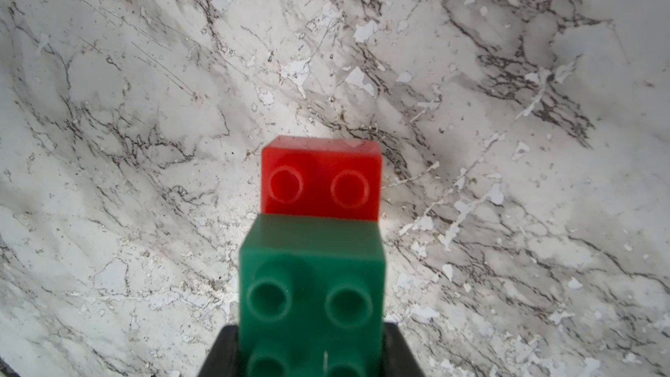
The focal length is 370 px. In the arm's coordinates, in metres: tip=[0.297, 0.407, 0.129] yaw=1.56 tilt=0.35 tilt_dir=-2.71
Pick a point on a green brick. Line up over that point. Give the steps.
Green brick: at (312, 263)
Where the gripper would land: (300, 350)
Offset right in the image ~ 0.005 m
Offset up in the image ~ 0.029 m
Image right, in the arm's axes = (cos(yaw), sin(yaw)) = (cos(1.56), sin(1.56)) = (0.011, 1.000)
Image up, in the arm's axes = (-sin(yaw), cos(yaw)) = (-1.000, 0.011)
Move = offset right * image right + offset up * image up = 0.005 * (0.011, 1.000) + 0.029 * (-1.000, 0.011) = (-0.029, 0.005) m
New position = tip + move = (0.297, 0.407) + (-0.029, 0.005) = (0.268, 0.412) m
Distance to move = sqrt((-0.029)**2 + 0.005**2) = 0.029 m
Already lined up (within 0.02 m)? 0.029 >= 0.02, so no
